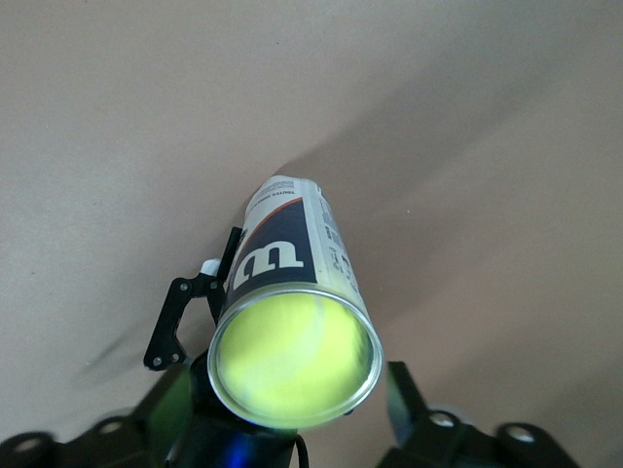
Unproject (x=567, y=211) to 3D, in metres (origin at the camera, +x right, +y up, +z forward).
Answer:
(0.258, 0.025, 0.381)

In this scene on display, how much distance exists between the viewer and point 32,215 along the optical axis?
1.066 feet

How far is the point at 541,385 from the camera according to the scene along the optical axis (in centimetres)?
47.1

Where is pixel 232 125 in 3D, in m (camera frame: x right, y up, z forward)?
(-0.069, 0.093, 0.317)

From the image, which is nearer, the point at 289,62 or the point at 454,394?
the point at 289,62

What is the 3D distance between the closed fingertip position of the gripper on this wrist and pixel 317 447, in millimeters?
372

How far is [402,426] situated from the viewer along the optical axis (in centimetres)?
12.4

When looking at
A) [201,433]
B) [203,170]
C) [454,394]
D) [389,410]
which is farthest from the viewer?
[454,394]

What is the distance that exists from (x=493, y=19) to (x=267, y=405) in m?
0.333

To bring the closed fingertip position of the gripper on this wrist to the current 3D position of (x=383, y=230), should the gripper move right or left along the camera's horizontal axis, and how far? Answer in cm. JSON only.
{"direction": "right", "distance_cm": 7.8}

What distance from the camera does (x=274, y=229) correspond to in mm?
203

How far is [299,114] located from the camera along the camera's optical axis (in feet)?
1.049

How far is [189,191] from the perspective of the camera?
13.13 inches

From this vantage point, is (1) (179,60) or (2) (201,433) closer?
(2) (201,433)

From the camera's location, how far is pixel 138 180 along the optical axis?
324 millimetres

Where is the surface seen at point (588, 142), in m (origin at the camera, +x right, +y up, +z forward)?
(0.261, 0.088, 0.355)

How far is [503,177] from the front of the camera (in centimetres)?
36.0

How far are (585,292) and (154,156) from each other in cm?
47.3

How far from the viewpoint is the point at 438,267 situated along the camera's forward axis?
0.392 meters

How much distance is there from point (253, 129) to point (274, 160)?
32 millimetres

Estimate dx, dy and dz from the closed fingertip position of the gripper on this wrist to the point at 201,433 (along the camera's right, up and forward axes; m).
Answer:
(-0.049, -0.046, 0.036)

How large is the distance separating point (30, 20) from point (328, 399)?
33.2cm

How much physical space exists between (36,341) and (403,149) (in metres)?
0.404

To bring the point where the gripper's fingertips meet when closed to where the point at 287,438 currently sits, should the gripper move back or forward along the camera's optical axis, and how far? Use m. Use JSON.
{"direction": "forward", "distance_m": 0.047}

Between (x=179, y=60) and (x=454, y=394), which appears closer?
(x=179, y=60)

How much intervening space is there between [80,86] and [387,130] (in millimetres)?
253

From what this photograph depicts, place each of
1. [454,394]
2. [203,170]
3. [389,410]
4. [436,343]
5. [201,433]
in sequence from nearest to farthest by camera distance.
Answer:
[389,410] < [201,433] < [203,170] < [436,343] < [454,394]
